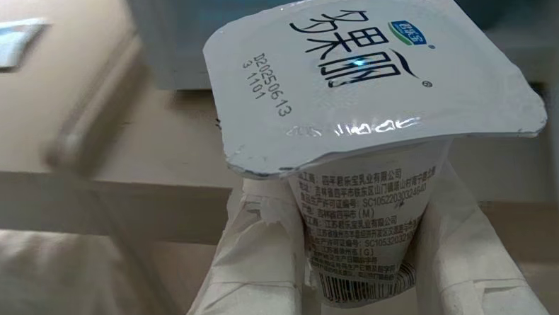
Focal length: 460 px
farther one between the point at [88, 298] and the point at [137, 84]	point at [88, 298]
measured depth of the point at [130, 122] (cm)	43.1
which nearer the point at [132, 54] vs the point at [144, 206]	point at [144, 206]
lens-to-point at [88, 277] distance (cm)	73.5
camera depth of the point at [5, 285] (cm)	78.5
est. distance the point at [5, 285] to the point at [144, 206] (cm)	54.2
